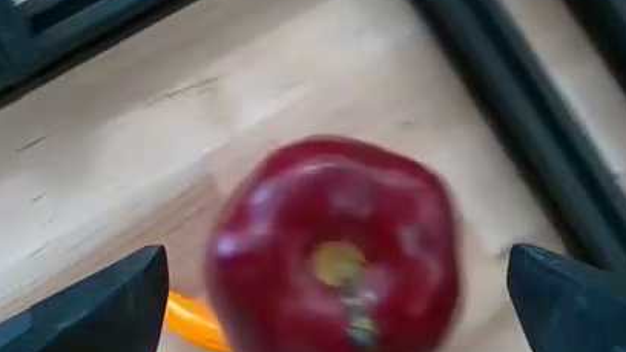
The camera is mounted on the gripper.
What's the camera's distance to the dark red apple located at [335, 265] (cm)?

10.8 cm

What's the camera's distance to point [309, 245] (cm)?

10.8 cm

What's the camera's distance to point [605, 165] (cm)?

17.8 cm

